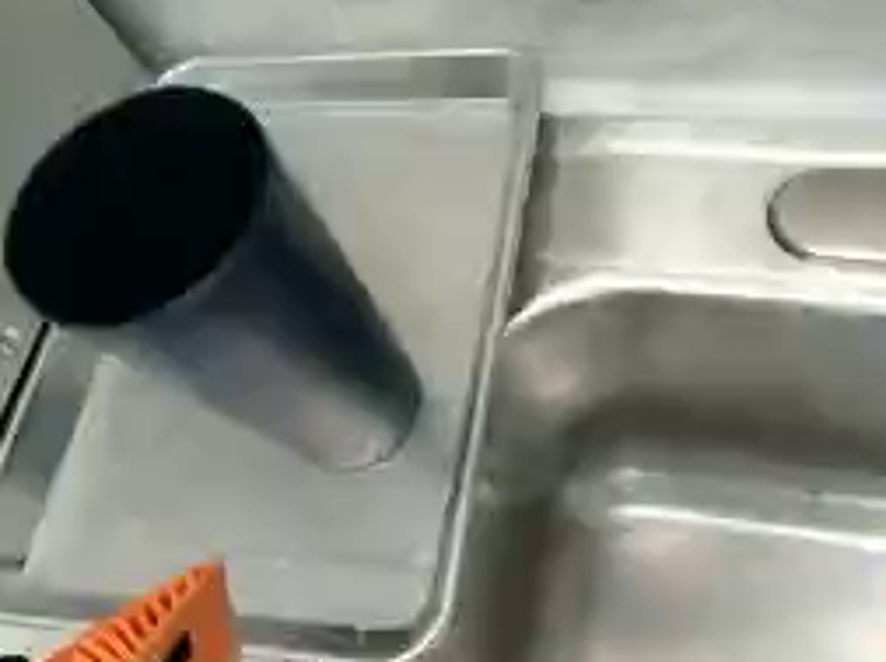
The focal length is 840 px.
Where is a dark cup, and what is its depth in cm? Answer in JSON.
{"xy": [166, 243], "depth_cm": 31.2}
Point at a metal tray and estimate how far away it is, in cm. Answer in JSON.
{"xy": [120, 481], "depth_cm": 40.9}
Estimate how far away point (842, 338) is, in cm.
41.1
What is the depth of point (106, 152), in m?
0.278
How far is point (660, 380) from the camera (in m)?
0.478
